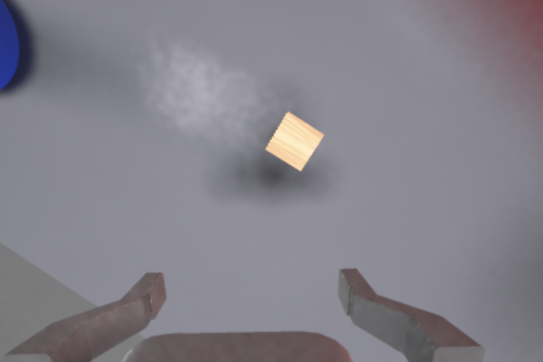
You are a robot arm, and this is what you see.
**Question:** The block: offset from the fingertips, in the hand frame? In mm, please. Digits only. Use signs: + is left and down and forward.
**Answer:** -29, -70, 80

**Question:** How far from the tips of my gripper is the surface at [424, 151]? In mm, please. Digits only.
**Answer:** 183

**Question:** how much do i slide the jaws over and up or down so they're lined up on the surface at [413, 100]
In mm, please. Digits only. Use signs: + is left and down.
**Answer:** -122, -99

